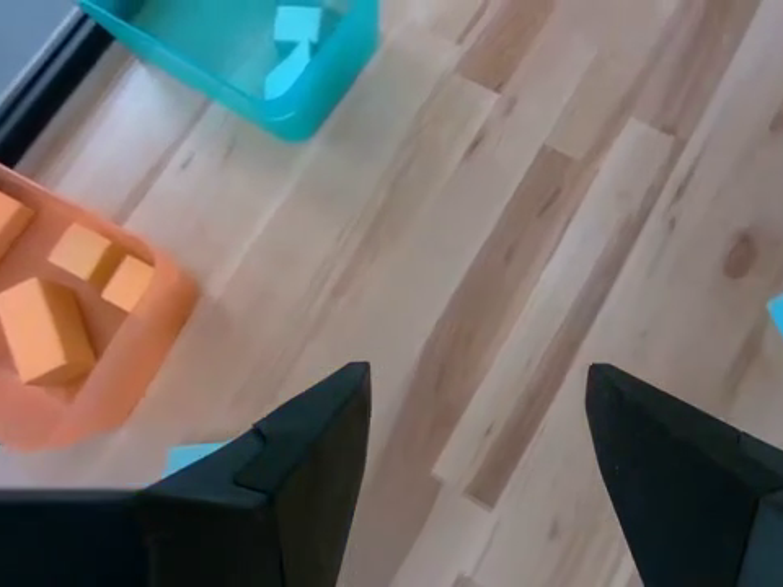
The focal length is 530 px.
Question: A card covers exactly one half of the image, right or left. Which half must it be if the orange block located at column 38, row 310 is showing?
(a) right
(b) left
Answer: a

Question: Taking max over x of the image's centre point and the orange bin located at column 31, row 416, which would be picked, the centre or the object?
(a) the centre
(b) the object
Answer: a

Question: Measuring the orange block located at column 38, row 310's sideways offset from the gripper along the camera's right-to-left axis, is it positive or negative?
(a) positive
(b) negative
Answer: a

